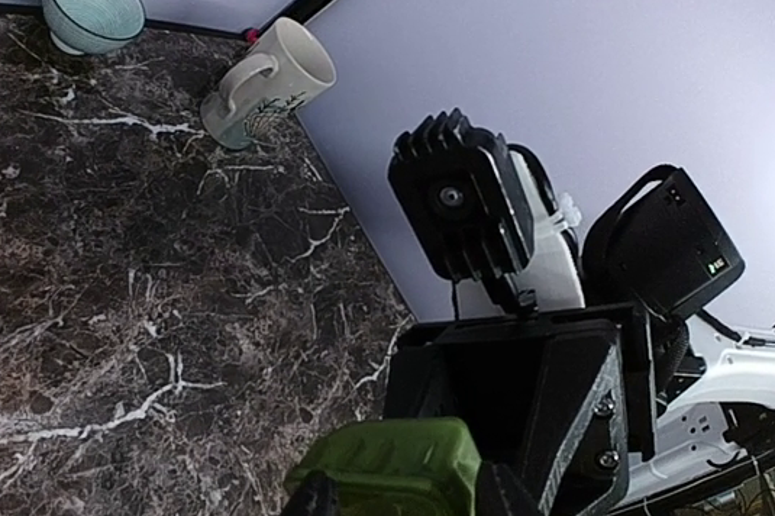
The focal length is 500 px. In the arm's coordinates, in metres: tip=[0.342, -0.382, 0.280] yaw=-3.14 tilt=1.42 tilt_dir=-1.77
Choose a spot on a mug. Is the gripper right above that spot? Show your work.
Mug: at (286, 70)
Spot straight below the gripper: (409, 489)
Gap right in the image ≈ -0.018 m
Gap up in the image ≈ 0.417 m
Image right, in the arm's axes = (cos(yaw), sin(yaw)) = (cos(-3.14), sin(-3.14)) = (-1.000, -0.002)
Image up, in the arm's axes = (-sin(yaw), cos(yaw)) = (0.002, -1.000)
Move = gap right × image right + gap up × image up = -0.018 × (-1.000, -0.002) + 0.417 × (0.002, -1.000) = (0.019, -0.417) m
Goal = tip + move = (0.342, -0.382) + (0.019, -0.417) = (0.361, -0.799) m
Distance to move = √(0.019² + (-0.417)²) = 0.417 m
Lined up (within 0.02 m)? 0.417 ≥ 0.02, so no
